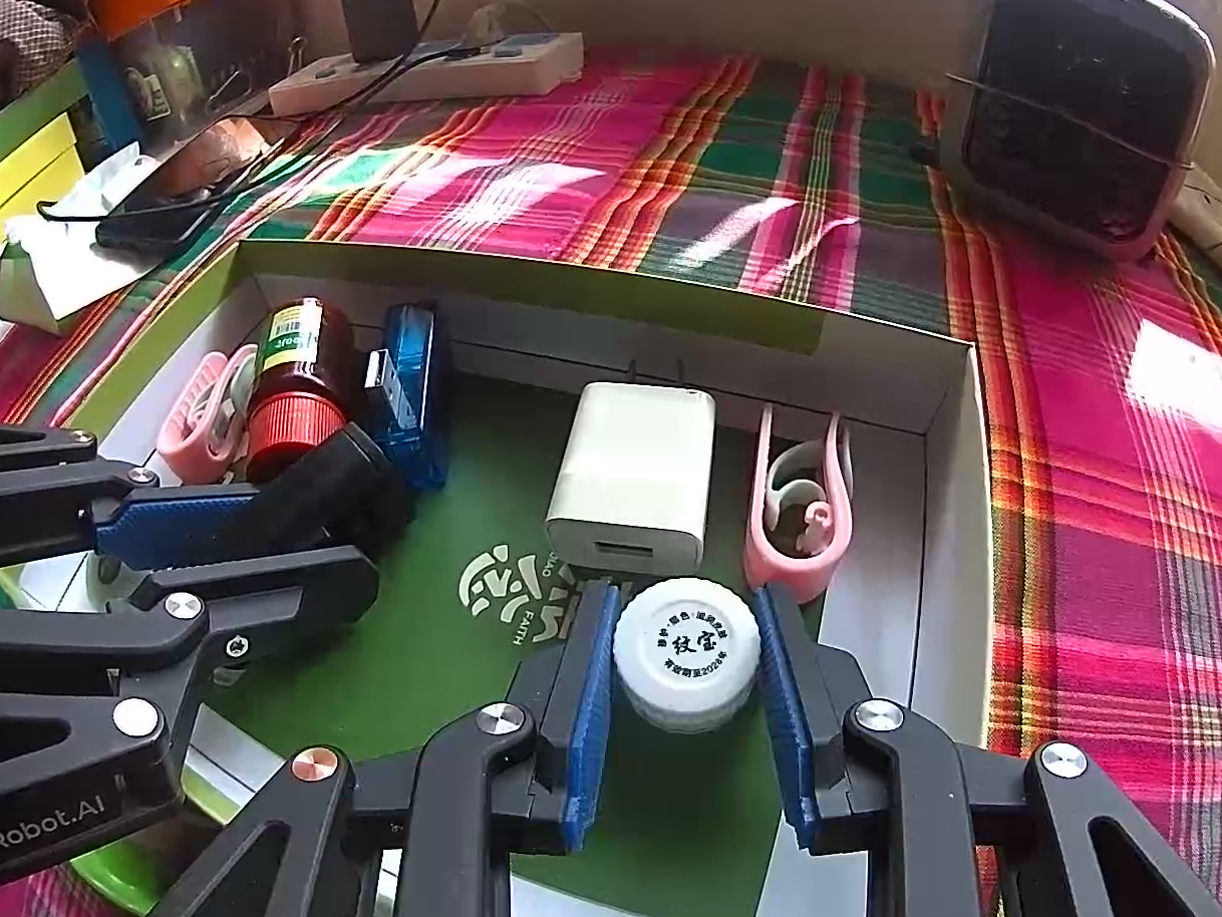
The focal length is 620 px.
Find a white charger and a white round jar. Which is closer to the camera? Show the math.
White charger: pixel (635, 476), depth ≈ 12.7 cm
White round jar: pixel (687, 651), depth ≈ 10.6 cm
Depths: 10.6 < 12.7
Closer: white round jar
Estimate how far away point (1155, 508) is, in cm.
14.9
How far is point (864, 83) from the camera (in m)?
0.361
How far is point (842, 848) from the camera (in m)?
0.066
